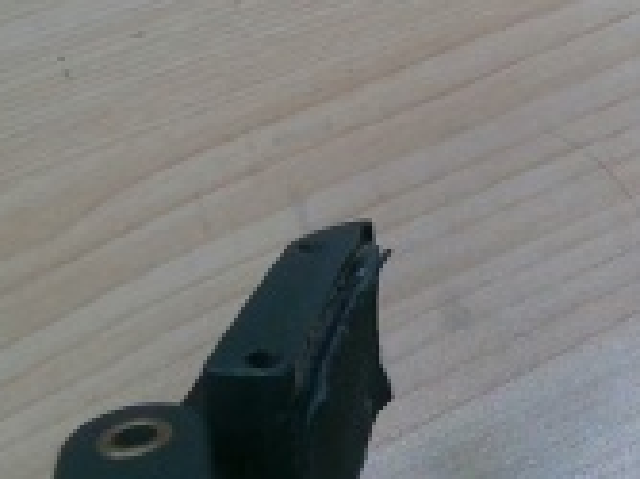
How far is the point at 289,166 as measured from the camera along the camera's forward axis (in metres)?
0.178

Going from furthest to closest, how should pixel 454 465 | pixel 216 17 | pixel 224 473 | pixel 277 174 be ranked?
1. pixel 216 17
2. pixel 277 174
3. pixel 454 465
4. pixel 224 473

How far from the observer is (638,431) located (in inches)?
5.10

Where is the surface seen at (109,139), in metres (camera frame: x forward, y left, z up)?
(0.195, 0.045, 0.022)

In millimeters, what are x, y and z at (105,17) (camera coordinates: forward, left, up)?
(217, 51, 54)

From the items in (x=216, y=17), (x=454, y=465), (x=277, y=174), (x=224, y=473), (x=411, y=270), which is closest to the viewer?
(x=224, y=473)

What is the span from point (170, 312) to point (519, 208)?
7.0cm

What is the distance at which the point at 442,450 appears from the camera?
138mm

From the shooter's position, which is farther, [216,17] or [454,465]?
[216,17]

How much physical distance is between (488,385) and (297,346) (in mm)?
74

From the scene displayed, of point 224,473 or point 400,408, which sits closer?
point 224,473

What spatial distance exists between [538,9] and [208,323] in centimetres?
9.8

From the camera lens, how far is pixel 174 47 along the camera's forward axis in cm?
20.5

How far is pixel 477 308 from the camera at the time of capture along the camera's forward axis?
0.149 meters

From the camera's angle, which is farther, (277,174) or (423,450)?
(277,174)

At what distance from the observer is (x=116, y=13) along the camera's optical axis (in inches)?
8.54

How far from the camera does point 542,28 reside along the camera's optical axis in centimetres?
17.8

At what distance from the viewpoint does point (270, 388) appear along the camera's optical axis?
0.237 ft

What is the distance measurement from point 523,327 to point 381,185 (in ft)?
0.140

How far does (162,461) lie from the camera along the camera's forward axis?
0.224 ft

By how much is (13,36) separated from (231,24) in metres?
0.056

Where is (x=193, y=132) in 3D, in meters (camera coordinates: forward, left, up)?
(0.190, 0.026, 0.023)

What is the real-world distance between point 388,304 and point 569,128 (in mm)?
52
